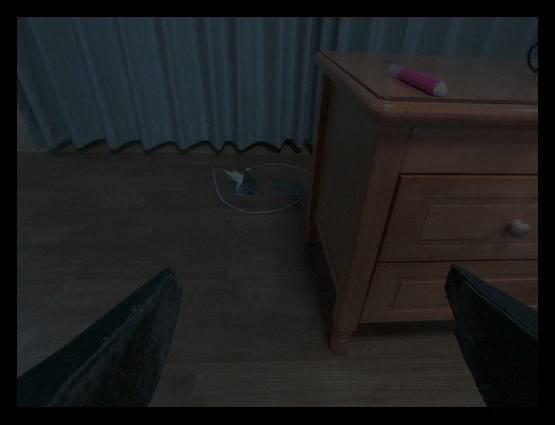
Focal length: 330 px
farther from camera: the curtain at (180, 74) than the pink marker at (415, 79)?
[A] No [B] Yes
[B]
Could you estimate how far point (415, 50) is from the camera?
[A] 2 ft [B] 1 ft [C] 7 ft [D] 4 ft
[D]
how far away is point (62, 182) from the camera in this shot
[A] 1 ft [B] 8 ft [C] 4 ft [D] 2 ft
[C]
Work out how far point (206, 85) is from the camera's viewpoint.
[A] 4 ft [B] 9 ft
[A]
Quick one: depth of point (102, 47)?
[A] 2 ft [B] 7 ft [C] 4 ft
[C]
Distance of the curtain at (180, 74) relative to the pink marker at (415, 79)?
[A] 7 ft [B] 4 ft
[B]
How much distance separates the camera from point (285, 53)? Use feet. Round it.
4 ft
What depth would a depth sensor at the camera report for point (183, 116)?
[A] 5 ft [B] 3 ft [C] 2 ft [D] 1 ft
[A]
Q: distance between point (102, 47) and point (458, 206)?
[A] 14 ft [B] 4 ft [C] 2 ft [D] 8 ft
[B]
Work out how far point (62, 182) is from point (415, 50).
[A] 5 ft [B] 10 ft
[A]
